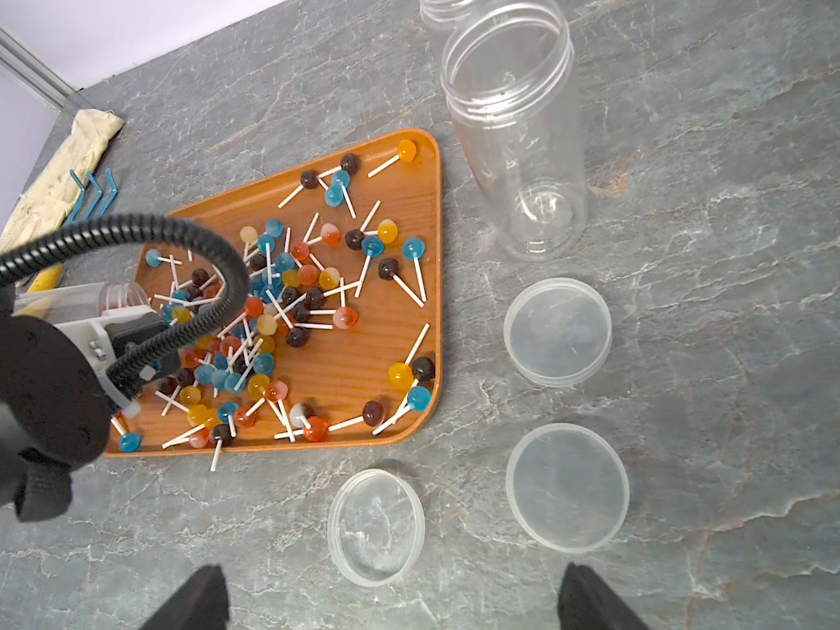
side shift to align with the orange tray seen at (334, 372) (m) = left: 0.039
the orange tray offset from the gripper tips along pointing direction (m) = 0.199
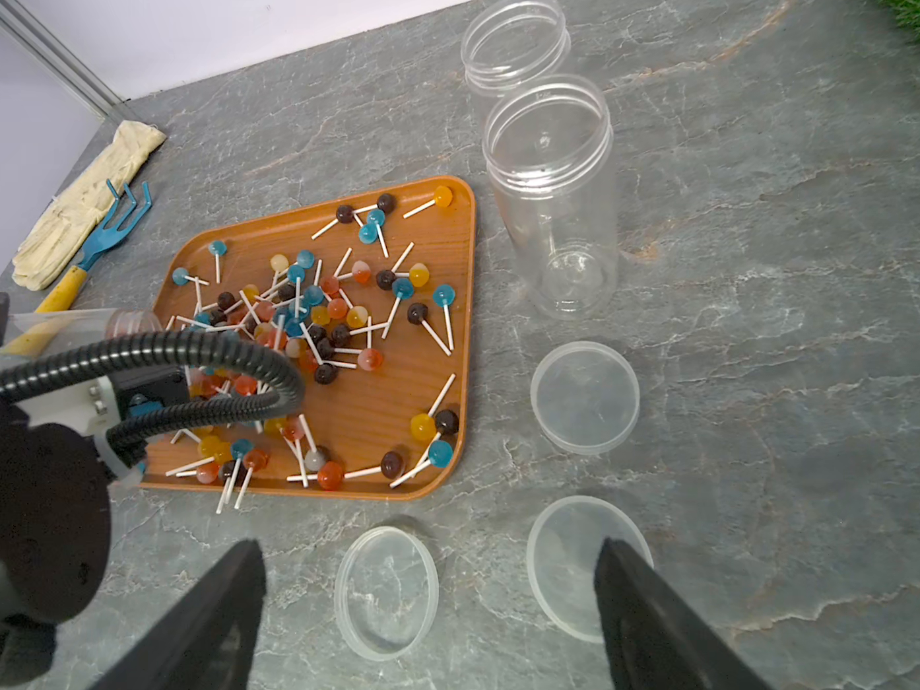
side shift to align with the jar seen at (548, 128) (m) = right: 0.050
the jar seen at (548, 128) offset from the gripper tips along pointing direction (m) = 0.140
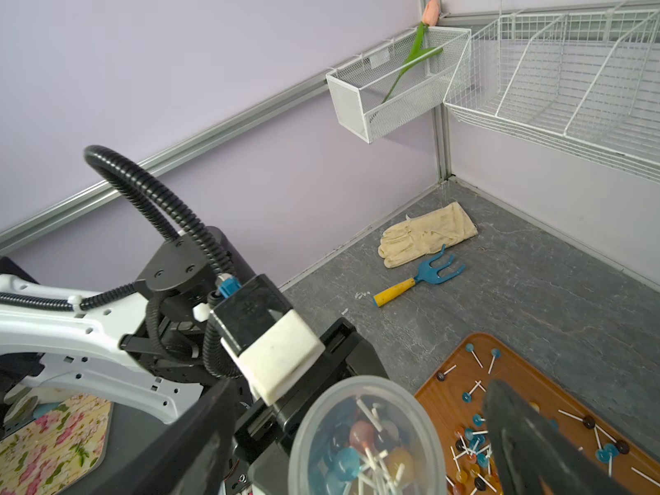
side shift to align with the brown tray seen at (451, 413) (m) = right: 0.150
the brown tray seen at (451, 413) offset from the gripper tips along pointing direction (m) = 0.228
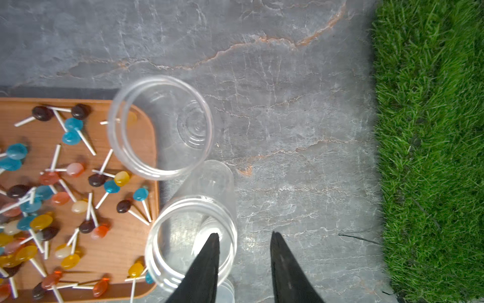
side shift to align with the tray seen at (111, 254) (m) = left: 0.165
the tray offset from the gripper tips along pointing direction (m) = 0.069
